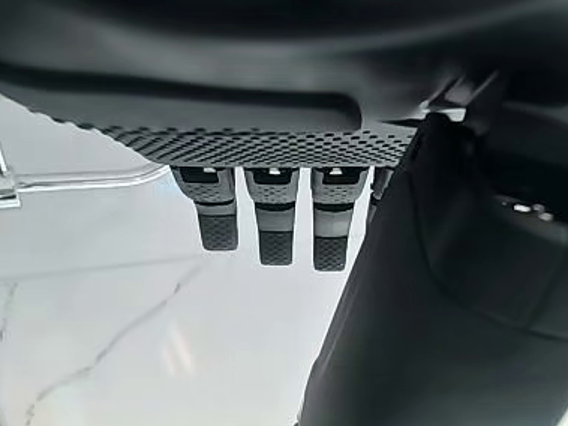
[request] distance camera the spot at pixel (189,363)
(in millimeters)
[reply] 746
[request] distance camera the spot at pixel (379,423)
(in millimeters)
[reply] 69
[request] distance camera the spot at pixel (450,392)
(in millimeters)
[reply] 63
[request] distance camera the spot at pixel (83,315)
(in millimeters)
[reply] 661
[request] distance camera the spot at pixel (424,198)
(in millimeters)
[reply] 60
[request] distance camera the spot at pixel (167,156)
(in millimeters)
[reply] 113
